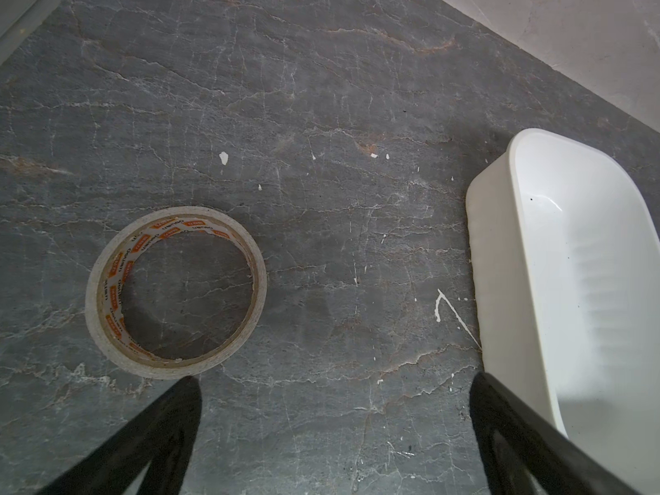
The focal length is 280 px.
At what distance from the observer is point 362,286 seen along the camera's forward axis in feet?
0.709

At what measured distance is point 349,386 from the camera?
7.62 inches

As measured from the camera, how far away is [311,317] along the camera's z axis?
19.9cm

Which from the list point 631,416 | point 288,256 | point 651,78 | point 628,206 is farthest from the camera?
point 651,78

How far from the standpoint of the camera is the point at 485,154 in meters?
0.299

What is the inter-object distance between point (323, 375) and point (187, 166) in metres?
0.169

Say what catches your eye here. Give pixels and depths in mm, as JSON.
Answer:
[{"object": "tape roll", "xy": [95, 300], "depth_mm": 147}]

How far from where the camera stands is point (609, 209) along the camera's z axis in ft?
0.865

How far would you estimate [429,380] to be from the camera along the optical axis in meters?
0.211

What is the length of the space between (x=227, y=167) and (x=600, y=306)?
360 mm

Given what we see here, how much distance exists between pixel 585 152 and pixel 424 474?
0.960ft

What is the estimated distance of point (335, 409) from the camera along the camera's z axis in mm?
187

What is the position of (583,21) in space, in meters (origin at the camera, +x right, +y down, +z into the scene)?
(0.352, -0.294, 0.369)

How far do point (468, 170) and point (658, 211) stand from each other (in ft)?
1.041

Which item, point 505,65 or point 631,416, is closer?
point 631,416

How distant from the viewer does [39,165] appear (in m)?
0.178

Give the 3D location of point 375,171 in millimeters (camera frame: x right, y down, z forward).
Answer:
(41, -65, 249)

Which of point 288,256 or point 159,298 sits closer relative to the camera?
point 159,298
